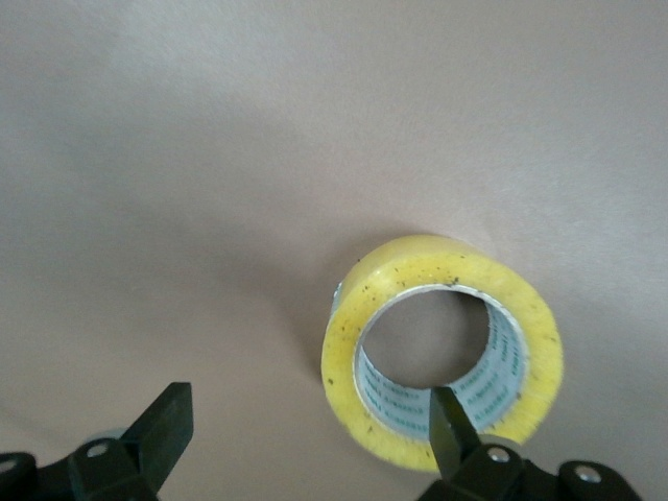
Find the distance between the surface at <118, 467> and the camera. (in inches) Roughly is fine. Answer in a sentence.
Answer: Along the camera's viewing axis, the surface at <118, 467> is 4 in out.
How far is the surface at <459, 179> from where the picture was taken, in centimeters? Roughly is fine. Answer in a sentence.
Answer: Along the camera's viewing axis, the surface at <459, 179> is 21 cm out.
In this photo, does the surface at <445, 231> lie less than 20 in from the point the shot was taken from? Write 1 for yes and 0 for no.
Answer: 1
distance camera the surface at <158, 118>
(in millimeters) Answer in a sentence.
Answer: From the viewpoint of this photo, the surface at <158, 118> is 215 mm away.
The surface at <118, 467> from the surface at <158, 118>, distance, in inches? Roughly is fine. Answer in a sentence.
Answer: Measured point to point, the surface at <118, 467> and the surface at <158, 118> are 7 in apart.
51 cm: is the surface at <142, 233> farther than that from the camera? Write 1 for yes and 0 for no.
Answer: 0
